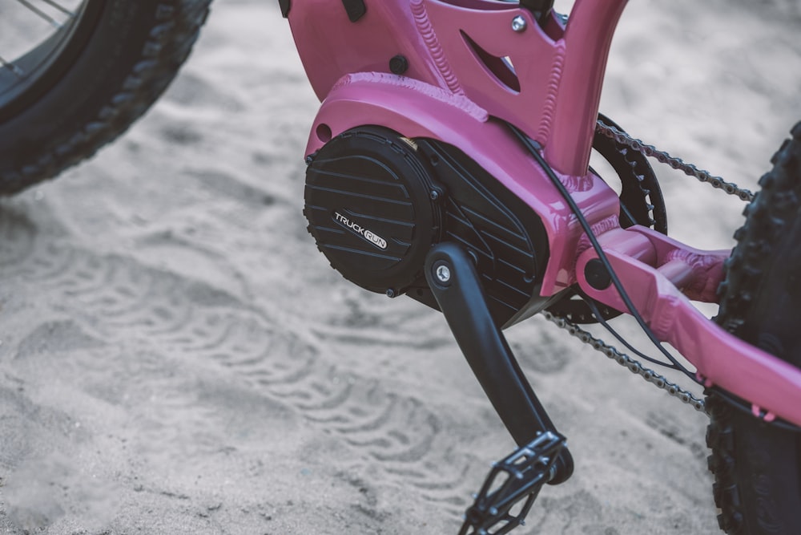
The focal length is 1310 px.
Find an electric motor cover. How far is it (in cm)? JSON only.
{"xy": [372, 208], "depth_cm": 97.1}
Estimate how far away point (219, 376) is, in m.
1.195
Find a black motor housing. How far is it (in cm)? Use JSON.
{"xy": [421, 212], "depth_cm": 94.6}
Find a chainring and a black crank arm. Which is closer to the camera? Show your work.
Chainring: pixel (631, 212), depth ~ 99.9 cm
Black crank arm: pixel (488, 348), depth ~ 90.6 cm
Depths: 90.6 < 99.9
Closer to the camera: black crank arm
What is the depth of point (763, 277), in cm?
85.4
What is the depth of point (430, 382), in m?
1.218
